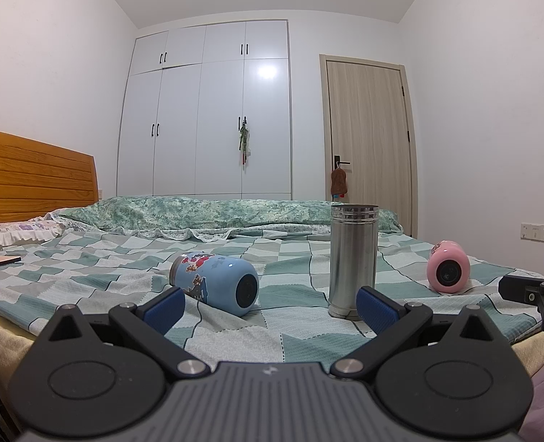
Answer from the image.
Prompt: Can you estimate how far the bed at (291, 270) is from the spot at (215, 282)? Measure in cm.
Response: ~29.3 centimetres

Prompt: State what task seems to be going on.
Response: The gripper seems to be getting ready to pick up or move one of the items lying on the bed.

Prompt: Of the steel cup at (352, 259) and the bed at (291, 270), which sits deeper in the scene?
Response: the bed

Prompt: please estimate depth for the spot at (215, 282)
Measure in cm.
Response: ~32.8 centimetres

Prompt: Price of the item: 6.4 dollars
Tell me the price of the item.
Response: 6.4 dollars

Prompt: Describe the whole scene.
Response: A black two-fingered gripper faces a bed covered with a pale green and white patterned sheet, with a metal cylinder and two rounded items lying on it. Behind the bed are a tall white wardrobe and a light wooden door set in white walls. A wooden headboard is visible on the left.

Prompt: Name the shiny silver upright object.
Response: A metal cup or tumbler

